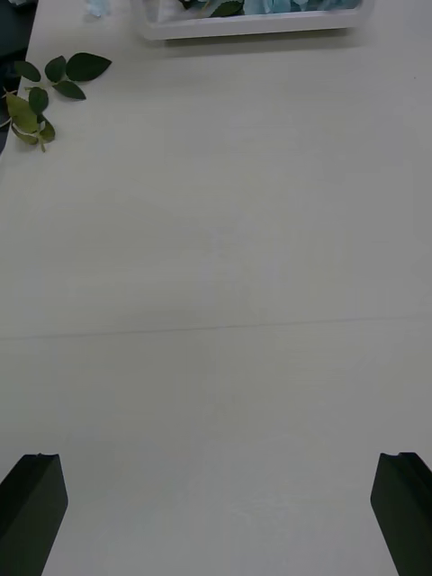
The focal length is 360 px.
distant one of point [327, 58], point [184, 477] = point [327, 58]
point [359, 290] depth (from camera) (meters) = 0.408
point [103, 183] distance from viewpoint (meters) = 0.495
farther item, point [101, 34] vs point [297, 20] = point [101, 34]
